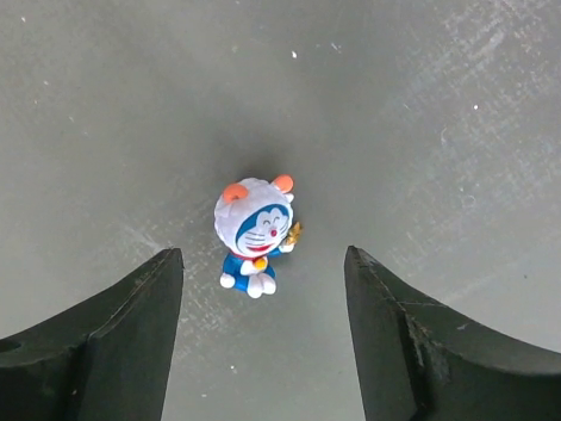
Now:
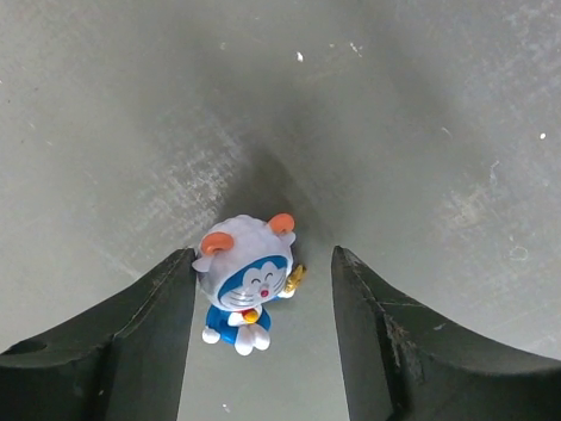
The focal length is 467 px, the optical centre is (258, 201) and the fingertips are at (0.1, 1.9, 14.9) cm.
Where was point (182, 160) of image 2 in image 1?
[200, 141]
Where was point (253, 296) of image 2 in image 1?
[264, 236]
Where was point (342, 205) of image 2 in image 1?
[330, 169]
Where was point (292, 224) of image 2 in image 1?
[291, 185]
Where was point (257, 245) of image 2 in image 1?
[266, 195]
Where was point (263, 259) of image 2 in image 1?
[272, 205]
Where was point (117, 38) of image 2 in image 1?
[149, 45]
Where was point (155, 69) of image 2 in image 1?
[180, 68]
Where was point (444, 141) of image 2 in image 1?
[406, 114]
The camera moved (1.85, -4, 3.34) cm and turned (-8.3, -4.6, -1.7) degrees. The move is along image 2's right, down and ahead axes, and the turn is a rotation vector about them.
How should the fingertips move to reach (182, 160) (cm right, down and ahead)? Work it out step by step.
Match in image 1: (200, 141)
Lens distortion: small
Without the rotation = (200, 141) rotated by (8.3, 4.6, 1.7) degrees = (240, 70)
Parallax in y = 70 - 160 = -90 px
Pixels from centre = 70 - 201 = -131 px
Depth = (focal length * move down - pixels from centre * move ahead) / parallax = (467 * (-4) - (-131) * 3.34) / (-90) = (-1868 - (-437.54)) / (-90) = -1430.46 / (-90) = 15.9 cm
Right of the camera = (x - centre x) * depth / focal length = (182 - 258) * 15.9 / 467 = -2.6 cm
Down from the camera = (y - centre y) * depth / focal length = (160 - 201) * 15.9 / 467 = -1.4 cm
From the fingertips = (right, down, depth) - fingertips = (-2.6, -1.4, 15.9) - (0.1, 1.9, 14.9) = (-2.7, -3.3, 1.0) cm
If I closed now, would that point be between the fingertips? no
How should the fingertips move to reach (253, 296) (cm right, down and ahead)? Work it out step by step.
Match in image 1: (264, 236)
Lens distortion: small
Without the rotation = (264, 236) rotated by (8.3, 4.6, 1.7) degrees = (302, 169)
Parallax in y = 169 - 296 = -127 px
Pixels from centre = 169 - 201 = -32 px
Depth = (focal length * move down - pixels from centre * move ahead) / parallax = (467 * (-4) - (-32) * 3.34) / (-127) = (-1868 - (-106.88)) / (-127) = -1761.12 / (-127) = 13.9 cm
Right of the camera = (x - centre x) * depth / focal length = (253 - 258) * 13.9 / 467 = -0.1 cm
Down from the camera = (y - centre y) * depth / focal length = (296 - 201) * 13.9 / 467 = 2.8 cm
From the fingertips = (right, down, depth) - fingertips = (-0.1, 2.8, 13.9) - (0.1, 1.9, 14.9) = (-0.2, 0.9, -1.0) cm
If I closed now, would that point be between the fingertips? yes
